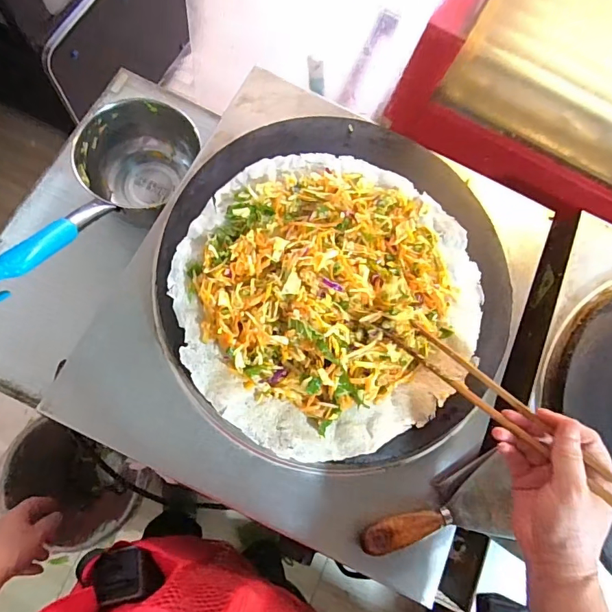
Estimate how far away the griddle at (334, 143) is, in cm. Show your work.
Edge pixels: (154, 292), (511, 292)
Actual span ≈ 39.1 cm
Span in the image = 511 - 154 = 357 px
Focal length ≈ 430 px
Depth = focal length × actual span / span in the image = 430 × 39.1 / 357 = 47.1 cm
